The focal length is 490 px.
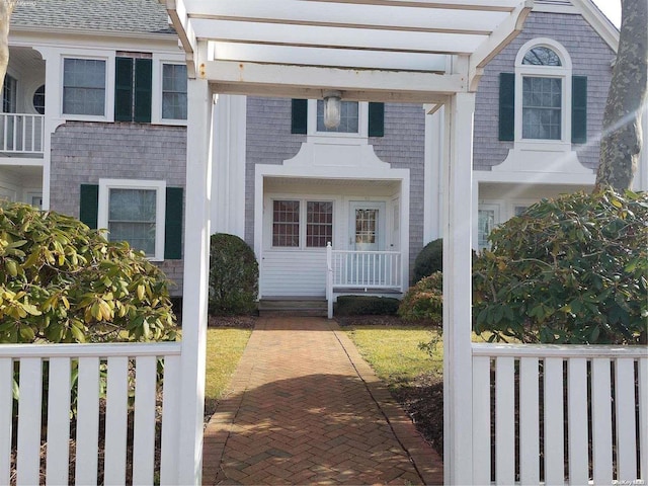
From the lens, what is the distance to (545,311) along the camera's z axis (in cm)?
340

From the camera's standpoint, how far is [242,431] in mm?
4020

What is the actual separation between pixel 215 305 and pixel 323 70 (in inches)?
327

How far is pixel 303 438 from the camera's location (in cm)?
392

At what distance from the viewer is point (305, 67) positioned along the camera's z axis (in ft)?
10.2

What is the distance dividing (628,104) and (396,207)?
8.01 metres

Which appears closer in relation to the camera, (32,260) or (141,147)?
(32,260)

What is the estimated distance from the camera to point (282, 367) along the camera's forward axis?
6270 millimetres

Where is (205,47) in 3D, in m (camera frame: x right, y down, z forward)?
(-0.73, -1.21, 3.01)

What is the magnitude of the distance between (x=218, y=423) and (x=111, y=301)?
1518 mm

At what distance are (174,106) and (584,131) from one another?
398 inches

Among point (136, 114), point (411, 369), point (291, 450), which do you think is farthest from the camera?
point (136, 114)

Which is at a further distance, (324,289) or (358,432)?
(324,289)

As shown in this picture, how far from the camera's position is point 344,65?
11.0ft

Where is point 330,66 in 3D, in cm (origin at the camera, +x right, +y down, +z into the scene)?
(4, -121, 334)

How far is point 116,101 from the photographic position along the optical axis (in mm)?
11352

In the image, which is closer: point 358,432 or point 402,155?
point 358,432

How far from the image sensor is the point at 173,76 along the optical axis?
11.6 metres

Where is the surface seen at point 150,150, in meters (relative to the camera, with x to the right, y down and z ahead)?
(-4.07, -2.17, 11.46)

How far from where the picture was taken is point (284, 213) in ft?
43.0

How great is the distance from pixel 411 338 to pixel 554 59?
28.1 ft

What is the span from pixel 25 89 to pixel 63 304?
480 inches

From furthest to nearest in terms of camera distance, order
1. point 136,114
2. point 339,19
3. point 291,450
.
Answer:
point 136,114, point 291,450, point 339,19
